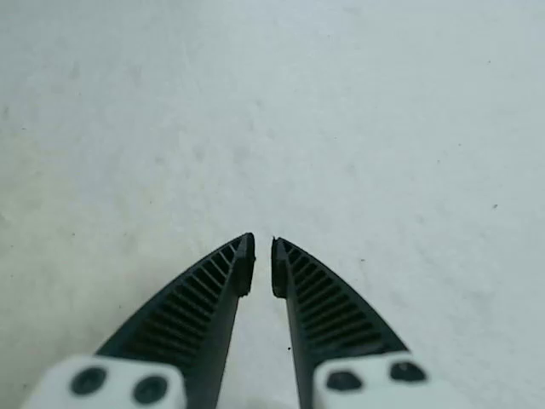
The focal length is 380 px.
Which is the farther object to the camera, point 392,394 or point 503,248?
point 503,248

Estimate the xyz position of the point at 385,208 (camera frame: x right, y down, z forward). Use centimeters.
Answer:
(5.3, 0.2, 19.4)

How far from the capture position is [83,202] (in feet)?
0.62

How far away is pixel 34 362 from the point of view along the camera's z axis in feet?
0.50

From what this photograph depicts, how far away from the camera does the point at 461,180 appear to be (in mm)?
205

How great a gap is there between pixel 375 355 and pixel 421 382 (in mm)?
11

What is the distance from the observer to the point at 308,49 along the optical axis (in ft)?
0.83

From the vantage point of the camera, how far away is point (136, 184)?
0.645ft

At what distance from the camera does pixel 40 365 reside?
0.15m

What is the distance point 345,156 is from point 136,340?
153 mm

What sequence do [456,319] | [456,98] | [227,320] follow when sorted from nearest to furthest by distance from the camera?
[227,320] < [456,319] < [456,98]

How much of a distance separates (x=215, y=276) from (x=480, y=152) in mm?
174

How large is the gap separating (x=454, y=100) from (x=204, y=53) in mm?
159

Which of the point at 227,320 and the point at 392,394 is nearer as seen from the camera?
the point at 392,394

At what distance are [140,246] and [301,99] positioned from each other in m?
0.12

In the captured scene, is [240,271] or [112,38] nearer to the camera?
[240,271]

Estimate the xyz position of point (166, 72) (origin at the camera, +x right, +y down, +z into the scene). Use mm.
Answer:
(-71, -82, 239)

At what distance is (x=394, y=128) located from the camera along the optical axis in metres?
0.22

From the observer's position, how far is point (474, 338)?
16.3 centimetres

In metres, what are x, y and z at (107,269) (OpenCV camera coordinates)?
(-0.078, 0.029, 0.173)

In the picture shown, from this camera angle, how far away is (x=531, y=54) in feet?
0.86

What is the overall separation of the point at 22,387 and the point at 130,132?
13.0 cm

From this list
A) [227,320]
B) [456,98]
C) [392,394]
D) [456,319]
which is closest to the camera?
[392,394]
